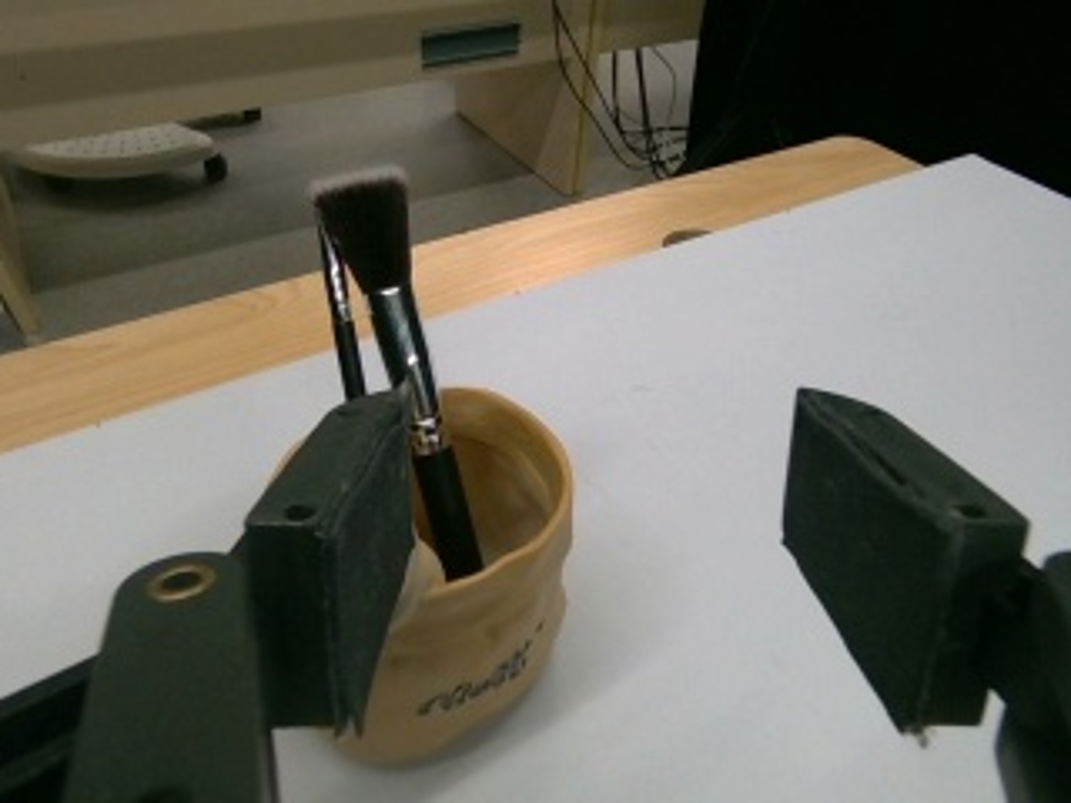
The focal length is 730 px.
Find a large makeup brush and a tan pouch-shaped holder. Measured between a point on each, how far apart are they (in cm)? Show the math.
Large makeup brush: pixel (359, 199), depth ≈ 17.8 cm
Tan pouch-shaped holder: pixel (473, 630), depth ≈ 17.1 cm
Offset in the image plane ≈ 10.7 cm
Depth offset = 17.8 - 17.1 = 0.7 cm
Total distance = √(offset in the image plane² + depth offset²) = √(10.7² + 0.7²) = 10.7 cm
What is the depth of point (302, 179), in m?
1.747
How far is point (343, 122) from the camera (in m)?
1.995
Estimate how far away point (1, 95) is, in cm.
106.6
